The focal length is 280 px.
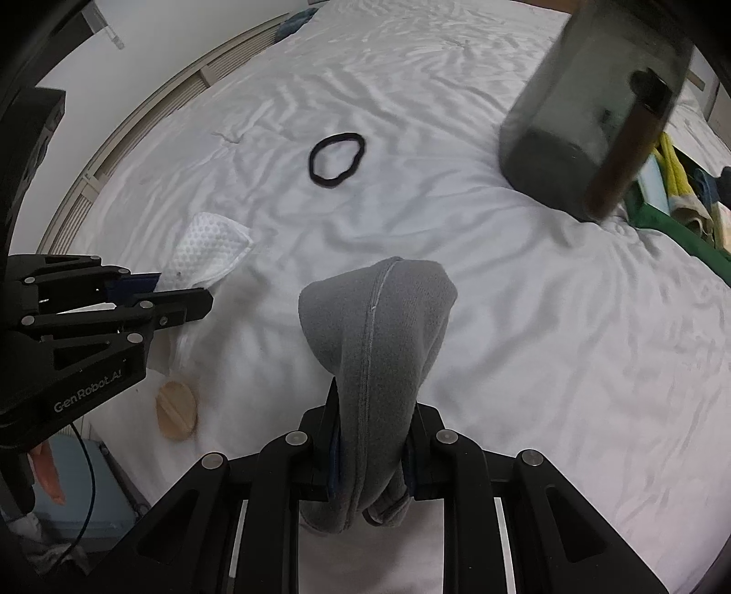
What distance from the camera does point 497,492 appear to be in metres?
0.061

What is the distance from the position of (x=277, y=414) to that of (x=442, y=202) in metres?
0.178

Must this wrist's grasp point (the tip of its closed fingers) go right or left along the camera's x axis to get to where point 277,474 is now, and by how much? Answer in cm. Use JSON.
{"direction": "left", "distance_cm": 2.5}

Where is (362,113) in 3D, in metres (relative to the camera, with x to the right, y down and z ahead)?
(-0.008, -0.211, 0.252)

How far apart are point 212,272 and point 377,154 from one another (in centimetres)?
16.6

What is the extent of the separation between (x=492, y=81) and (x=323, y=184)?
0.270 meters

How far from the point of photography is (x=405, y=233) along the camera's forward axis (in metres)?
0.181

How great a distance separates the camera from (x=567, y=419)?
0.114 meters

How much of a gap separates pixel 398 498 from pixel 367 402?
4.8cm

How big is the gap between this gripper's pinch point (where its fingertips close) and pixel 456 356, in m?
0.049

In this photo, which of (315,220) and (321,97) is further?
(321,97)

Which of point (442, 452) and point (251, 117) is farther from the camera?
point (251, 117)

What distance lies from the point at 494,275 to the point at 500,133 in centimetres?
15.5

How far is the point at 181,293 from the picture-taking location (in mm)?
125

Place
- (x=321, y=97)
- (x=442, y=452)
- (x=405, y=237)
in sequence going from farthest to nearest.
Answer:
(x=321, y=97), (x=405, y=237), (x=442, y=452)

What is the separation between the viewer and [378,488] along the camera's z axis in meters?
0.079

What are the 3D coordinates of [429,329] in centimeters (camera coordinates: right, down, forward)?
(2.0, 0.7, 9.5)

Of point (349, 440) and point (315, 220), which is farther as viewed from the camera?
point (315, 220)

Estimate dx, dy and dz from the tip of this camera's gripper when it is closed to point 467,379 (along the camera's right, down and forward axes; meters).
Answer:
(0.050, 0.001, 0.008)

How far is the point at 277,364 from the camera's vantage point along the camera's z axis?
163 millimetres

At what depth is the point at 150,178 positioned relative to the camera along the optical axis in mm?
333

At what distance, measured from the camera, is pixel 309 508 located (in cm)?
7.9

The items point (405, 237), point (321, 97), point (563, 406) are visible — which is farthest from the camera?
point (321, 97)

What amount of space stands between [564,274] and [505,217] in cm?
5.7

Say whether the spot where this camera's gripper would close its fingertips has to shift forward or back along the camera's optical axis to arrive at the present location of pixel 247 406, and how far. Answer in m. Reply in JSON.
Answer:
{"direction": "forward", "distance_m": 0.028}

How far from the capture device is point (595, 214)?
14.5 cm

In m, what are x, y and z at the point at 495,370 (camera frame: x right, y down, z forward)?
(0.066, 0.033, 0.136)
